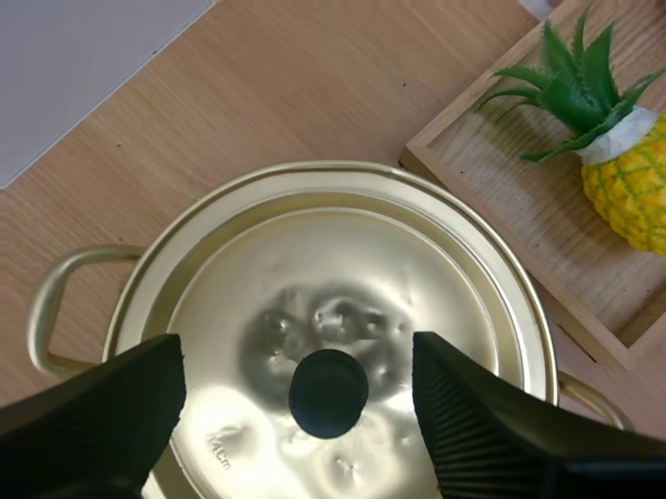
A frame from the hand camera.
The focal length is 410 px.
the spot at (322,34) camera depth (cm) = 24.5
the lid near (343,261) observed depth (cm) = 15.9
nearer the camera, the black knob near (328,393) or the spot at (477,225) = black knob near (328,393)
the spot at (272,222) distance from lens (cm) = 16.2
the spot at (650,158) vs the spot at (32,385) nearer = spot at (650,158)
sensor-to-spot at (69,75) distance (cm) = 24.1
